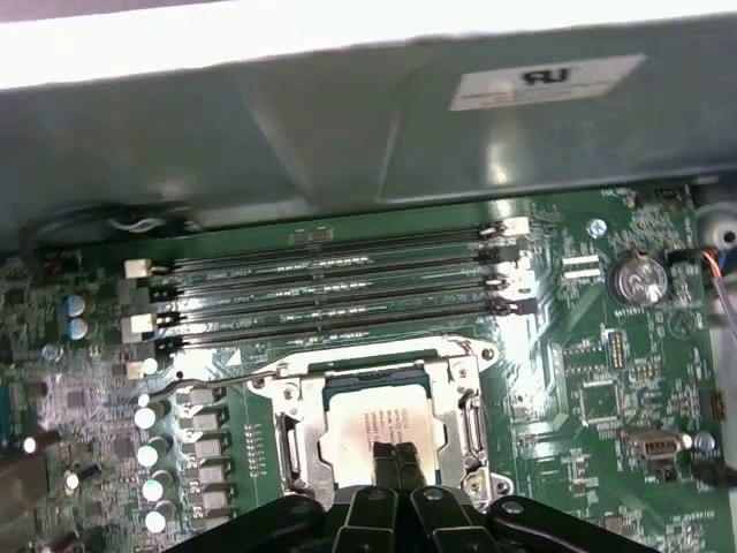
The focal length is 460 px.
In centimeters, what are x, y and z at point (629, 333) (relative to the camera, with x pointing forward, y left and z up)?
(19.0, -10.9, -2.2)

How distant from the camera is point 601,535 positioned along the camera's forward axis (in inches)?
3.68

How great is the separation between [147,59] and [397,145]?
0.243 feet

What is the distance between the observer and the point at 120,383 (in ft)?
0.604

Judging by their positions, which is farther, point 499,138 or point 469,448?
point 469,448

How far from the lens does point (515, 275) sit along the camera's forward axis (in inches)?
7.18

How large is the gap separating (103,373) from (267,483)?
8.1 centimetres

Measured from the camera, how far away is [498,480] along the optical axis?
7.36 inches

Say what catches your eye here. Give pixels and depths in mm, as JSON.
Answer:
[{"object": "cpu", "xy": [375, 418], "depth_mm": 178}]

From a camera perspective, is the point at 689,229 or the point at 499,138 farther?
the point at 689,229

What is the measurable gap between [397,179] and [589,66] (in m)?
0.074

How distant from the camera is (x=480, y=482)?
183 millimetres

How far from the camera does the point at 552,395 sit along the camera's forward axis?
18.9 centimetres

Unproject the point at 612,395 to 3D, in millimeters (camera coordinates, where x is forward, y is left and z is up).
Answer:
(189, -102, -48)

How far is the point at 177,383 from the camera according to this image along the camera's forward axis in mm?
184

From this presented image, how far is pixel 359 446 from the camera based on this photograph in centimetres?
17.8

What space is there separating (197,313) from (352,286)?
0.064m
